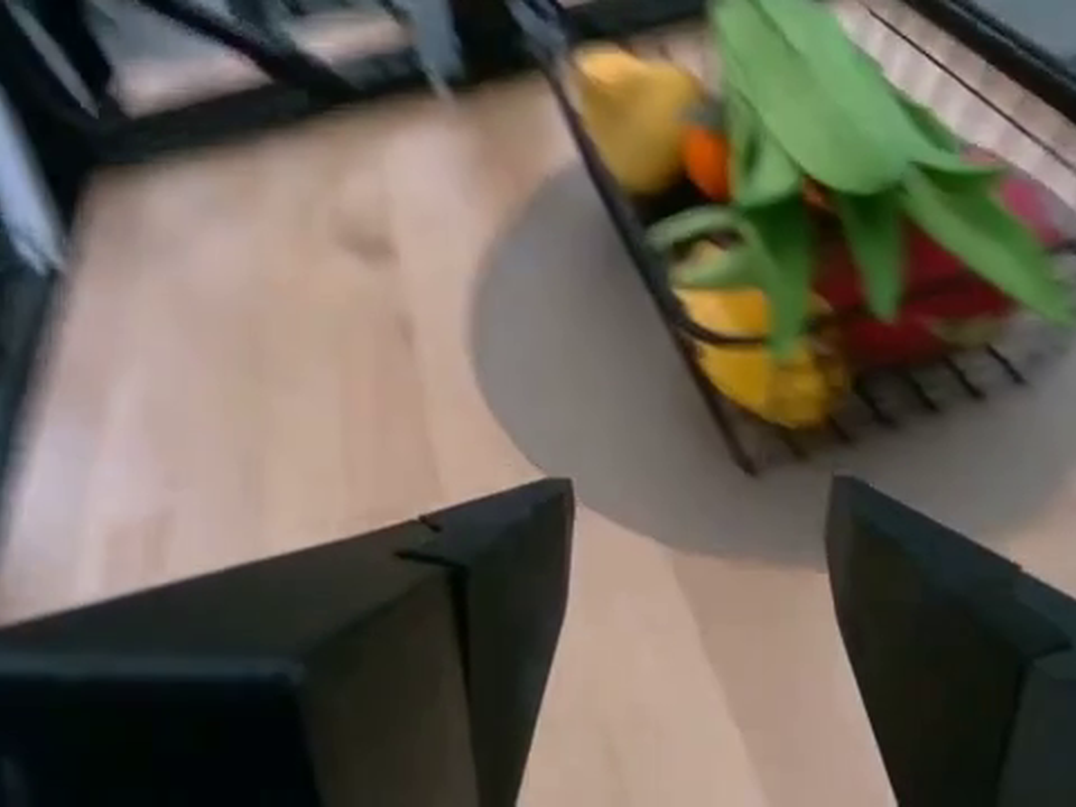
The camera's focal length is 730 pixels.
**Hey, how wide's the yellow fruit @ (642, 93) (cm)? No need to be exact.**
6 centimeters

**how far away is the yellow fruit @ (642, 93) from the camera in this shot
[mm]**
393 millimeters

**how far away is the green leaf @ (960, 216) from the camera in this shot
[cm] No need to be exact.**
25 centimeters

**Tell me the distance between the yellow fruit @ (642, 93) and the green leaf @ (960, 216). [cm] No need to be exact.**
20 centimeters

